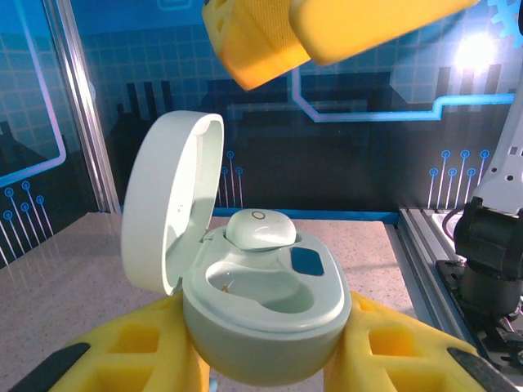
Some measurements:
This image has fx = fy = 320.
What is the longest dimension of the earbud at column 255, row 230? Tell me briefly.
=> 2.1 centimetres.
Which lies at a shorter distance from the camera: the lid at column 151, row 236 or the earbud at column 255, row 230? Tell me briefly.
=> Closer: the lid
